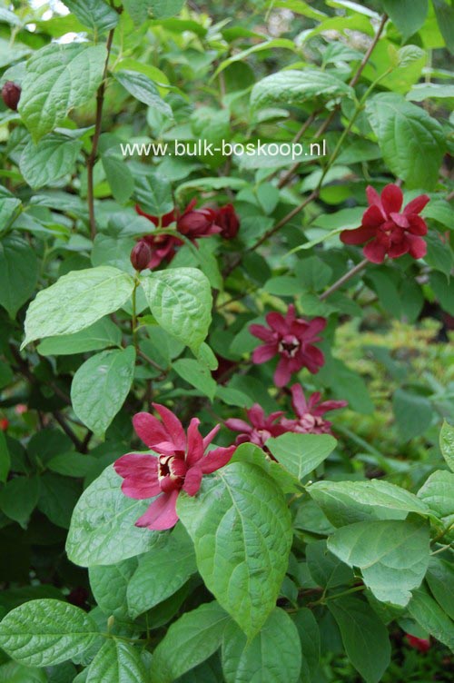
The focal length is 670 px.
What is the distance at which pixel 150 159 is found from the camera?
1.38 meters

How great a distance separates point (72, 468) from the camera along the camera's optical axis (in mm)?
940

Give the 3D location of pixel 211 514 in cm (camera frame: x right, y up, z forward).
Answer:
(-1, -14, 52)

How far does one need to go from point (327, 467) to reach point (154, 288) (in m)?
1.01

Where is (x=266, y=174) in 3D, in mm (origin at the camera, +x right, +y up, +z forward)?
(68, 285, 1147)

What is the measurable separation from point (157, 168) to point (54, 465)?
541 mm

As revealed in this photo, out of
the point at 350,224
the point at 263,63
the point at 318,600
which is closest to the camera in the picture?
the point at 318,600

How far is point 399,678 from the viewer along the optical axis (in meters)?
1.40

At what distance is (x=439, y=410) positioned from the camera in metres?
1.51

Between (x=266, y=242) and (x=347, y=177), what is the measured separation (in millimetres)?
2515

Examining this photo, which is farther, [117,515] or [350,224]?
[350,224]

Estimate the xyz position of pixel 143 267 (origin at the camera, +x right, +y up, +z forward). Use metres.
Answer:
(-0.08, 0.07, 0.68)

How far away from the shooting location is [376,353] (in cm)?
162

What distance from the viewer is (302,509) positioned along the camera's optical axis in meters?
0.75

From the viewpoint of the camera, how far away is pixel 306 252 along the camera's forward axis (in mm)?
1147

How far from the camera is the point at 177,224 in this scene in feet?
3.15

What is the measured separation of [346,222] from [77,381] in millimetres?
481

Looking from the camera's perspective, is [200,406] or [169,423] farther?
[200,406]

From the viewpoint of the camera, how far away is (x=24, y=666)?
24.3 inches

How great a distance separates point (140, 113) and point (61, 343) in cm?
150

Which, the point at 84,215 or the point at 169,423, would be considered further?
the point at 84,215

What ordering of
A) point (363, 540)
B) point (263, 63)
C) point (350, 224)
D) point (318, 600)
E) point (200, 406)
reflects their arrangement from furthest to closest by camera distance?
1. point (263, 63)
2. point (200, 406)
3. point (350, 224)
4. point (318, 600)
5. point (363, 540)

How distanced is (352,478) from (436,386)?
87 cm
